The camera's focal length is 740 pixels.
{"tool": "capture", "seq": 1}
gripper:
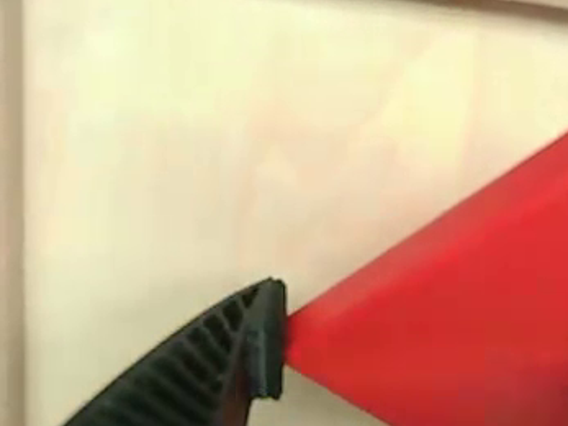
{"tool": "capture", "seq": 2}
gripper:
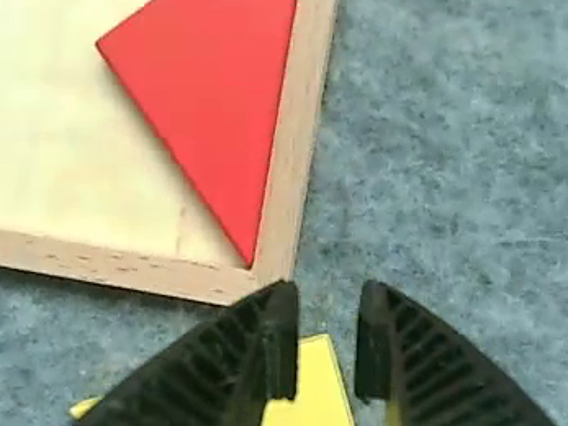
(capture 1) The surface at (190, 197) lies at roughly 13.5 centimeters from the camera.
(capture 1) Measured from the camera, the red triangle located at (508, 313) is 10.6 centimeters away.
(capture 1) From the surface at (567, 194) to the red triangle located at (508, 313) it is 2.1 centimeters.
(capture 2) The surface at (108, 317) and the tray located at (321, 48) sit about 8.9 centimeters from each other.
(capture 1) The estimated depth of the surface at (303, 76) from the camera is 12.4 centimeters.
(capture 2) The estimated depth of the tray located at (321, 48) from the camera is 18.2 centimeters.
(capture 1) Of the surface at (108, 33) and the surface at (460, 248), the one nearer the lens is the surface at (460, 248).
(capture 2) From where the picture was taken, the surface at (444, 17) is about 18.5 centimeters away.
